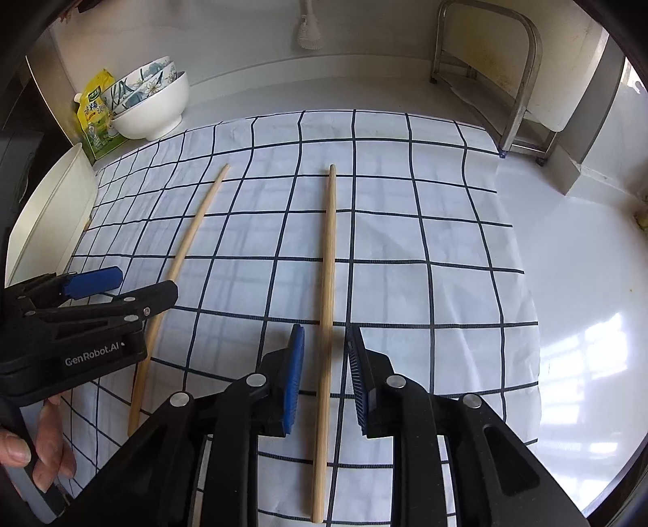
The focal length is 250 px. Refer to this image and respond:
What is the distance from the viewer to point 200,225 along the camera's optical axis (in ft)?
0.58

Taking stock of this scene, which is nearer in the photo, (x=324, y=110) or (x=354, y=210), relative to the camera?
(x=354, y=210)

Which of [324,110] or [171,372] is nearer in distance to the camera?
[171,372]

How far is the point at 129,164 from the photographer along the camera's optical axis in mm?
232

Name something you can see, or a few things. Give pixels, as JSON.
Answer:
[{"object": "metal rack", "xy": [506, 81]}]

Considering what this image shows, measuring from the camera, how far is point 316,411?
0.11 metres

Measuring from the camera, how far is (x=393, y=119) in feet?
0.59

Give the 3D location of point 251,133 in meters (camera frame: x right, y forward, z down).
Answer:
(-0.070, 0.202, -0.136)

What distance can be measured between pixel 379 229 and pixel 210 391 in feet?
0.48

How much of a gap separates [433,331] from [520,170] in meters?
0.21

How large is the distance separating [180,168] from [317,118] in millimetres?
151

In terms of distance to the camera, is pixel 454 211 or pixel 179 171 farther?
pixel 179 171

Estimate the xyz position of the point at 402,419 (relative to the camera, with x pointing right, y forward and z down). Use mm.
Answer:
(22, 60, 41)

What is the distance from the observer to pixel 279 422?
0.07m

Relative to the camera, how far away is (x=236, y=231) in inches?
6.67

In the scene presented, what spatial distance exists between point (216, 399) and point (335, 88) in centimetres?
37.3

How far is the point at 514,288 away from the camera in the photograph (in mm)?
129

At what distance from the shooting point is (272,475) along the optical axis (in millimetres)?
99
